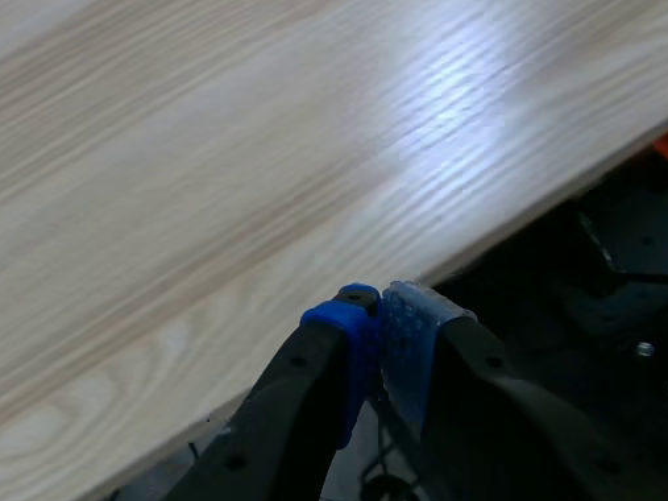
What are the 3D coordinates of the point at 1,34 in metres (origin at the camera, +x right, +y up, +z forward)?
(-0.161, 0.104, 0.257)

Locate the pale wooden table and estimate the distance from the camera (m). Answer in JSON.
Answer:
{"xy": [179, 156], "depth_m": 0.211}

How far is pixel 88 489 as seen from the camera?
16.7 cm

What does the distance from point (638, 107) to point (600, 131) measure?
16 mm

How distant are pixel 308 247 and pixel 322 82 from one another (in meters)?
0.071

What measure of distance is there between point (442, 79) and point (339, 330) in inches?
5.37

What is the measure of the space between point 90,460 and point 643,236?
385 millimetres

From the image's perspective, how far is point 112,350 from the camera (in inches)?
7.24

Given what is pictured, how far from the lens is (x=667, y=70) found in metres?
0.186

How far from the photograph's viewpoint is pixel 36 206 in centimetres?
21.4

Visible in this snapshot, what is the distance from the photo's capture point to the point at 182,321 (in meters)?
0.184

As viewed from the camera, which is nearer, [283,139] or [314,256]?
[314,256]

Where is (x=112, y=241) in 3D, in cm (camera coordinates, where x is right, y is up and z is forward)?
(-8.5, 0.3, 20.1)

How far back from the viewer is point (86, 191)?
8.37 inches

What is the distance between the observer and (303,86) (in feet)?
0.696

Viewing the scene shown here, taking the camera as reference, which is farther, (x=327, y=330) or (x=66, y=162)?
(x=66, y=162)

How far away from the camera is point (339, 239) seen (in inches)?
7.28

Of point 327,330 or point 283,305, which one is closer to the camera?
point 327,330
